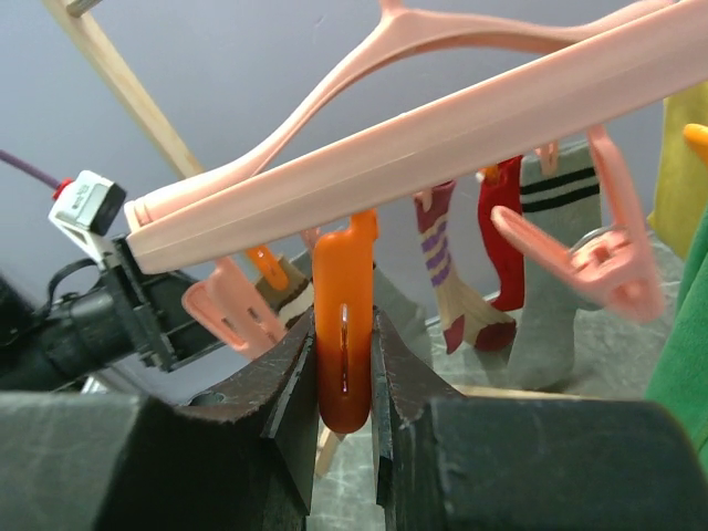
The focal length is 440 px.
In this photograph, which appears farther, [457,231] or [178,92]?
[457,231]

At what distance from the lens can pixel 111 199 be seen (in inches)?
13.10

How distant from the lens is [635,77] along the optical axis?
0.09m

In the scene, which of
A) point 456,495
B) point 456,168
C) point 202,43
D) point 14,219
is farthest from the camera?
point 14,219

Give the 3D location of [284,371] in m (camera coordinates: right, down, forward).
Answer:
(-0.016, 0.022, 0.089)

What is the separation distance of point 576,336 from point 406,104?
37.7 cm

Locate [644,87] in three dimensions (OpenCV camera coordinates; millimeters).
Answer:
(58, -36, 88)

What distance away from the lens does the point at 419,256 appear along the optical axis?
2.225ft

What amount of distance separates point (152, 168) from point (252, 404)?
0.58 meters

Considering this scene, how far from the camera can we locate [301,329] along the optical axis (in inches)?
4.70

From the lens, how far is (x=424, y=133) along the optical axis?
97mm

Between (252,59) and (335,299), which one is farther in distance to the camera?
(252,59)

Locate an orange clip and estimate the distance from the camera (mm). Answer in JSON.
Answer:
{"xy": [345, 276], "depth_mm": 112}

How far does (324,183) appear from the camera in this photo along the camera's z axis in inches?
4.16

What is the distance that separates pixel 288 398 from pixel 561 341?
487mm

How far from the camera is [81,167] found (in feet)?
1.85

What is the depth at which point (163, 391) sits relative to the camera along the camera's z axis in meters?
0.80

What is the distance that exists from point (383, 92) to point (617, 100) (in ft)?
1.60
